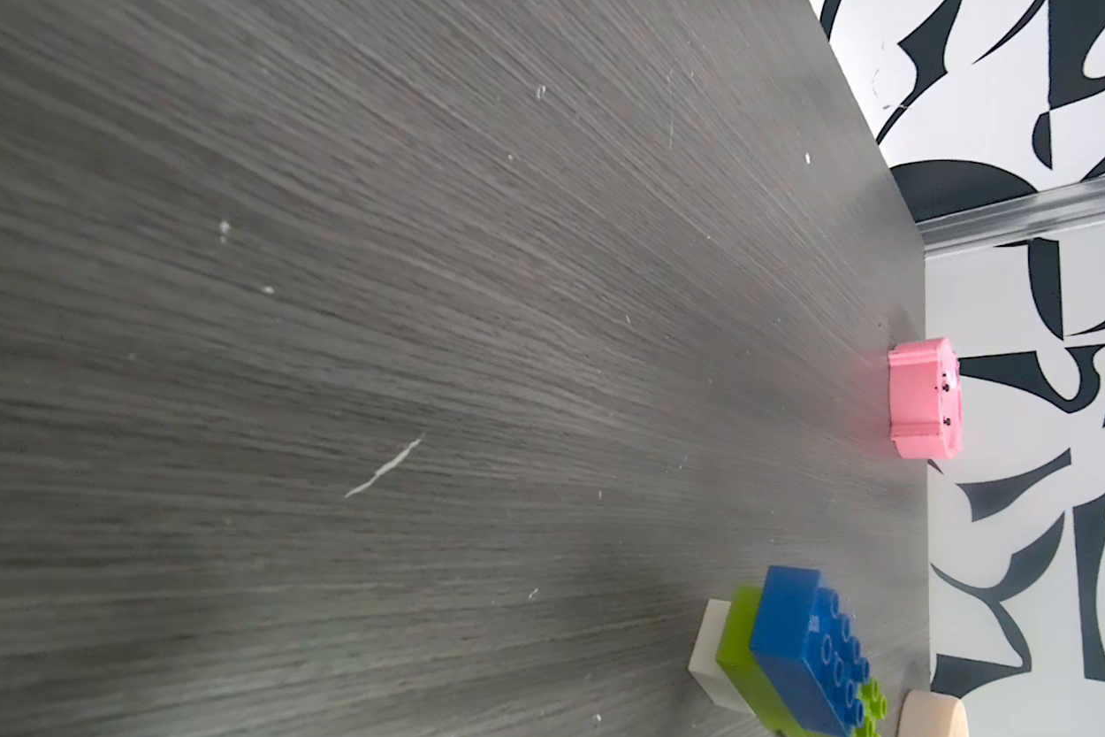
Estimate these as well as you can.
<question>Quick one: depth of the blue brick at (x=805, y=648) in centimeters?</question>
<answer>19.5</answer>
<question>What would the blue brick at (x=805, y=648) measure tip to tip in centimeters?</question>
<answer>6.5</answer>
